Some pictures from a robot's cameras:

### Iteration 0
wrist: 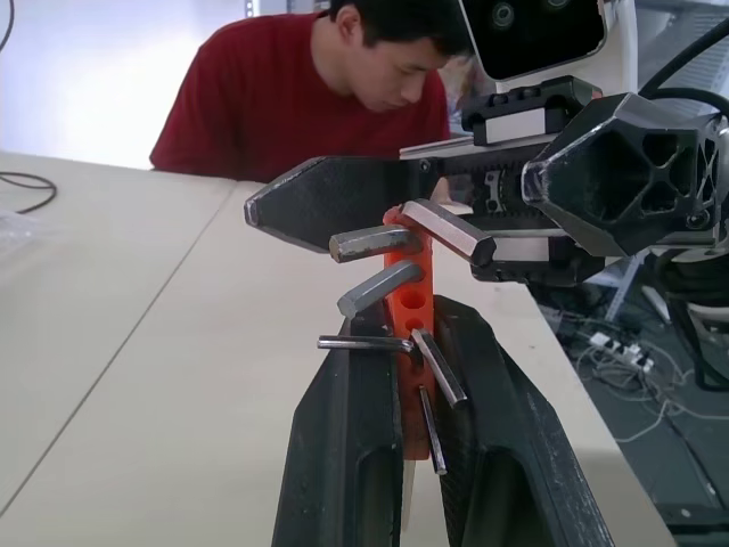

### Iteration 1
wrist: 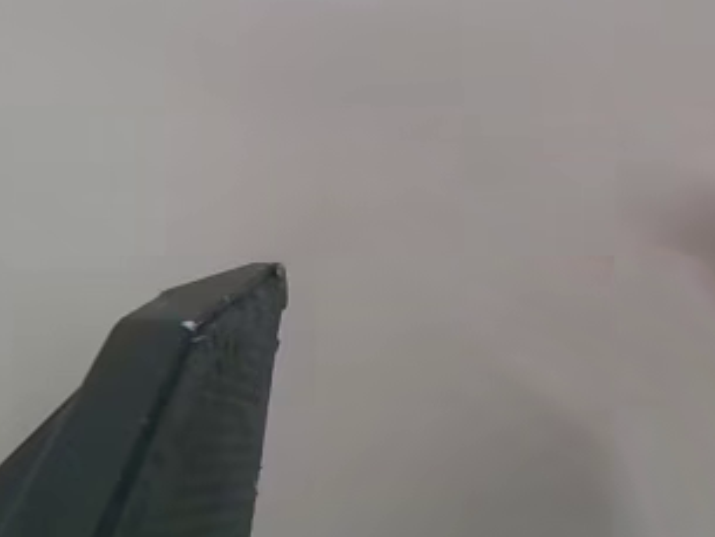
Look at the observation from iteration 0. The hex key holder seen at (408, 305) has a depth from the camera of 84 millimetres.
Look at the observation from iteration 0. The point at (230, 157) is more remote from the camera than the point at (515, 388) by 722 millimetres.
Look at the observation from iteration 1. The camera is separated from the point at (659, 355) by 127 millimetres.
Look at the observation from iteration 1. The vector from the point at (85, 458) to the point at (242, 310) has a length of 24 millimetres.
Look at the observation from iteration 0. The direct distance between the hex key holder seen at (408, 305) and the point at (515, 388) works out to 24 millimetres.
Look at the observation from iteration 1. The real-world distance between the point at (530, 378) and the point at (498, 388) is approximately 5 millimetres.
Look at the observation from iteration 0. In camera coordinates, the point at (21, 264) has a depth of 424 millimetres.
